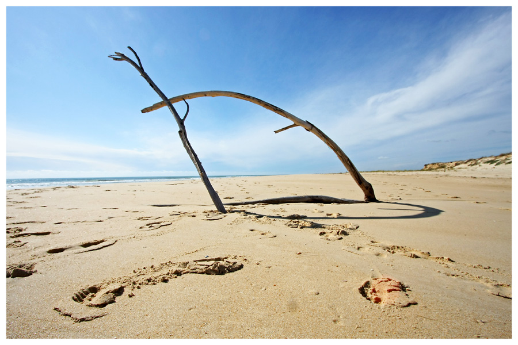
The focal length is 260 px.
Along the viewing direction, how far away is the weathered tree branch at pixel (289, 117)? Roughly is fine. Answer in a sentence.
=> The camera depth at the weathered tree branch at pixel (289, 117) is 3.1m.
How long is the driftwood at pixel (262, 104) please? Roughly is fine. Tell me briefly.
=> End to end, the driftwood at pixel (262, 104) spans about 3.6m.
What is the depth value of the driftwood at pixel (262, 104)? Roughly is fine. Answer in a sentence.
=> The driftwood at pixel (262, 104) appears at a camera distance of 3.1m.
